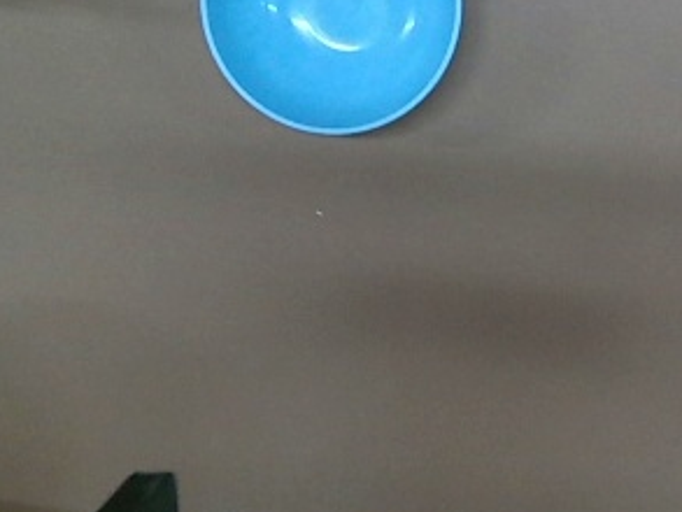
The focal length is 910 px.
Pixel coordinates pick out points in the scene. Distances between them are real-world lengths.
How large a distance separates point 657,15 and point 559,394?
0.776ft

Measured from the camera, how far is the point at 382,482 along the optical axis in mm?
590

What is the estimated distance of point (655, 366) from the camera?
21.09 inches

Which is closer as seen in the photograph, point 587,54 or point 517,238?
point 587,54

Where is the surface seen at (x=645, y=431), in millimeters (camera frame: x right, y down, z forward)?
(188, 109, 548)

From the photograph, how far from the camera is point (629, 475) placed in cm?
55.8

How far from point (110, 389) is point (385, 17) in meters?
0.290

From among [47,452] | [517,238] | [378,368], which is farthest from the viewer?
[47,452]

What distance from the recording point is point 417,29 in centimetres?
49.7

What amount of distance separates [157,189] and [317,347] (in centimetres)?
13.6

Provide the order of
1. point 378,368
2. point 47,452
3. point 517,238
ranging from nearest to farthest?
point 517,238 → point 378,368 → point 47,452

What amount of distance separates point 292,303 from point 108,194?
12.8cm

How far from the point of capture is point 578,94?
0.501 meters

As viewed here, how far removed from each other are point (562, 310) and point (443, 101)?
0.145 m

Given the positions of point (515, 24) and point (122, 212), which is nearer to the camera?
point (515, 24)

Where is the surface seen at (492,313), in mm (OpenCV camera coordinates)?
(92, 34, 547)

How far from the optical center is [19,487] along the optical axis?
0.639m

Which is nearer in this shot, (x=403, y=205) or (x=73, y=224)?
(x=403, y=205)

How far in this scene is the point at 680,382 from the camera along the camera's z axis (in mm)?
535

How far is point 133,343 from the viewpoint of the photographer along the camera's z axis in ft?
1.955

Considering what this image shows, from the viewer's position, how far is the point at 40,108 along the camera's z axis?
1.856 ft

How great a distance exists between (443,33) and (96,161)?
22.7 cm

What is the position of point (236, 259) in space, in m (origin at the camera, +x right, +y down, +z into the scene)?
(-0.061, 0.001, 0.569)
